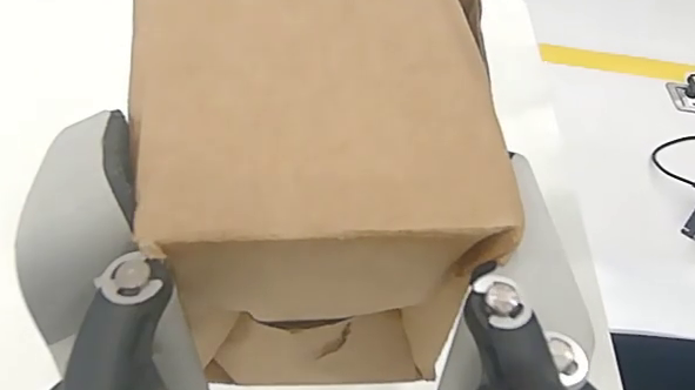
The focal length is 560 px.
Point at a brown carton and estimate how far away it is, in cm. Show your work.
Location: (327, 182)
Opposite edges: (134, 152), (503, 142)
Size in pixels = sqrt((503 - 134)**2 + (152 - 142)**2) = 369 px
Actual size ~ 7.2 cm
Depth = focal length * actual size / size in pixels = 560 * 7.2 / 369 = 10.9 cm
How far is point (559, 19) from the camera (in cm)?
183.5
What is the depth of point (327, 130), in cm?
11.0
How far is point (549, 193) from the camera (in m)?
0.457
